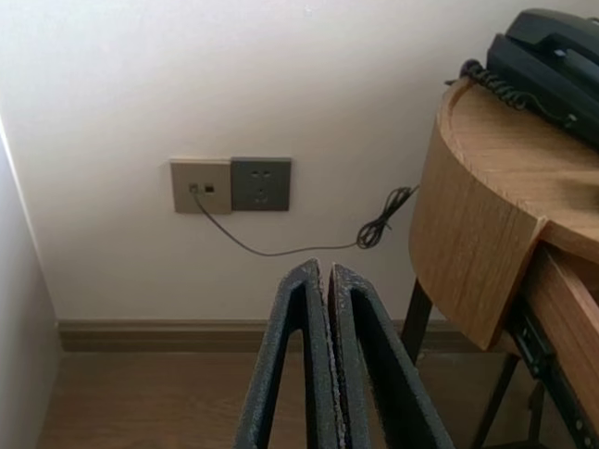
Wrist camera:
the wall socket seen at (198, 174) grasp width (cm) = 9
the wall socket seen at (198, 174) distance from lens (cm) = 87
